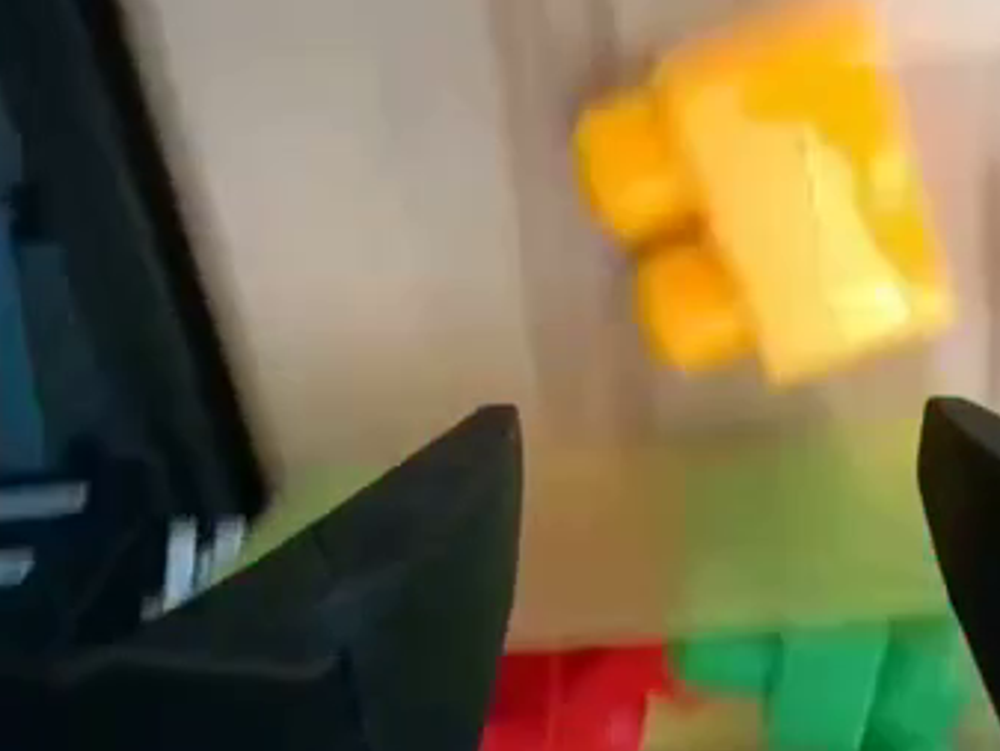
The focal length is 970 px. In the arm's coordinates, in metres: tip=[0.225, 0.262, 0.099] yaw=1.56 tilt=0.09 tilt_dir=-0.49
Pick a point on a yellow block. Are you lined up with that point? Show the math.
Yellow block: at (775, 185)
Spot straight below the gripper: (709, 221)
Error right in the image: about 0.012 m
Error up in the image: about 0.007 m
Image right, in the arm's axes = (cos(yaw), sin(yaw)) = (cos(1.56), sin(1.56)) = (0.011, 1.000)
Image up, in the arm's axes = (-sin(yaw), cos(yaw)) = (-1.000, 0.011)
Move = error right * image right + error up * image up = 0.012 * (0.011, 1.000) + 0.007 * (-1.000, 0.011) = (-0.007, 0.012) m
New position = tip + move = (0.225, 0.262) + (-0.007, 0.012) = (0.218, 0.274) m
Distance to move = sqrt((-0.007)^2 + 0.012^2) = 0.014 m
Lined up (within 0.02 m)? 0.014 < 0.02, so yes
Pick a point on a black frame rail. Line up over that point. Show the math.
Black frame rail: at (102, 200)
Spot straight below the gripper: (709, 221)
Error right in the image: about -0.124 m
Error up in the image: about -0.004 m
Image right, in the arm's axes = (cos(yaw), sin(yaw)) = (cos(1.56), sin(1.56)) = (0.011, 1.000)
Image up, in the arm's axes = (-sin(yaw), cos(yaw)) = (-1.000, 0.011)
Move = error right * image right + error up * image up = -0.124 * (0.011, 1.000) + (-0.004) * (-1.000, 0.011) = (0.003, -0.124) m
New position = tip + move = (0.225, 0.262) + (0.003, -0.124) = (0.228, 0.138) m
Distance to move = sqrt(0.003^2 + (-0.124)^2) = 0.124 m
Lined up before moving (within 0.02 m)? 0.124 >= 0.02, so no
